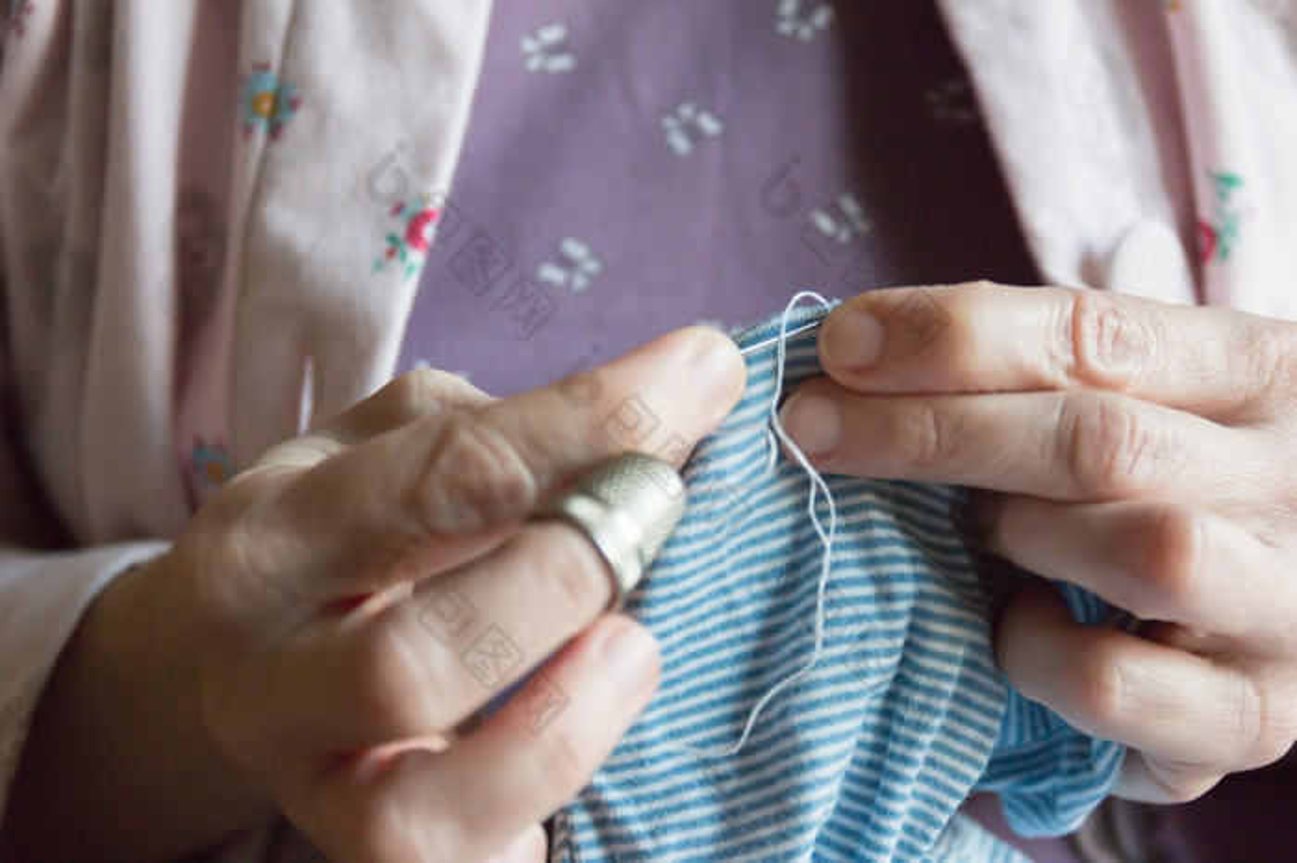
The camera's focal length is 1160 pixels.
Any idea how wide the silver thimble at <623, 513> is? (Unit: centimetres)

Approx. 2.0 cm

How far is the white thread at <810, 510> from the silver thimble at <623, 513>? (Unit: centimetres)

Approx. 4.6 cm

